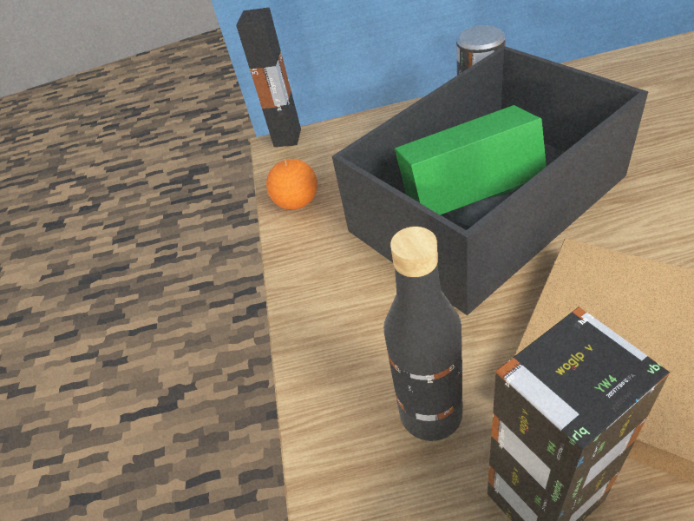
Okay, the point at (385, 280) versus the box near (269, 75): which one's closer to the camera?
I'd say the point at (385, 280).

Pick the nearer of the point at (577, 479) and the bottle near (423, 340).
The point at (577, 479).

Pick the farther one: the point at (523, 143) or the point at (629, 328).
The point at (523, 143) is the more distant one.

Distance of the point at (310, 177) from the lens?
About 72.5 cm from the camera.

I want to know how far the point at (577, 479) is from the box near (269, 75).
Roughly 64.6 cm.

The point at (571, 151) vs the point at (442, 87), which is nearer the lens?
The nearer one is the point at (571, 151).

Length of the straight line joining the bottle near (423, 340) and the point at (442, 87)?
Somewhere around 40.3 cm.

